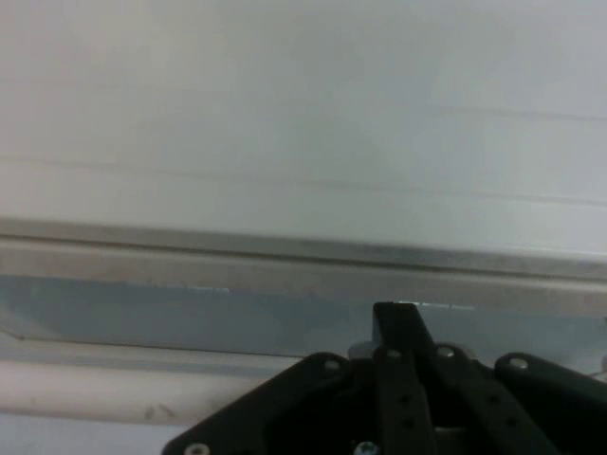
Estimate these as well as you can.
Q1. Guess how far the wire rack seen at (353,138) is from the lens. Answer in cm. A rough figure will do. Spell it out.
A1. not in this picture

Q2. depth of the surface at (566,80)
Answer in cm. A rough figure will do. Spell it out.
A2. twenty-three centimetres

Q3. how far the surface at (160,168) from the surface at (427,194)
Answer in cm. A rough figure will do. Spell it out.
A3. ten centimetres

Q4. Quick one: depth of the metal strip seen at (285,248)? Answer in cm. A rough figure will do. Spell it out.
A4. twenty-one centimetres

